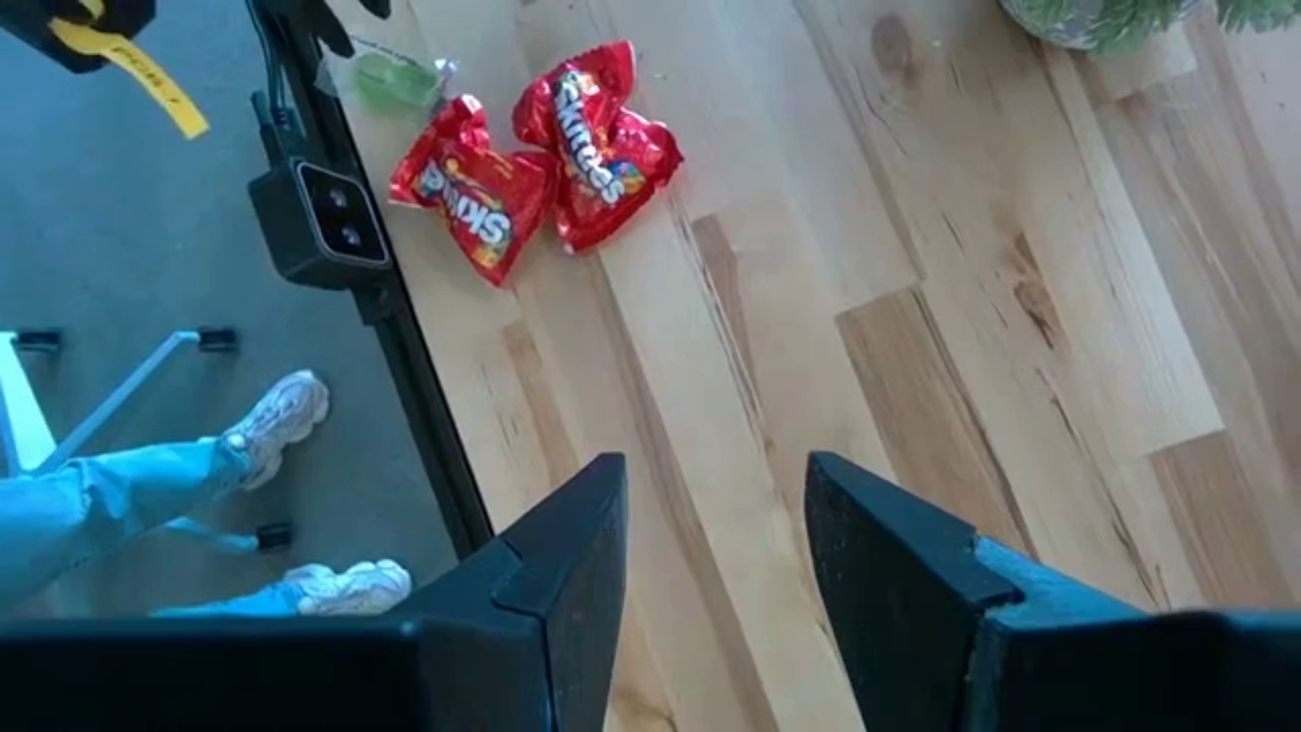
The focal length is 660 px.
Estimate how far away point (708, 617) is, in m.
0.301
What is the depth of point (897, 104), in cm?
28.8
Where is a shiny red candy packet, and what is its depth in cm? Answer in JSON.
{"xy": [616, 149], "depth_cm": 28.8}
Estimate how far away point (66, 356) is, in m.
1.303
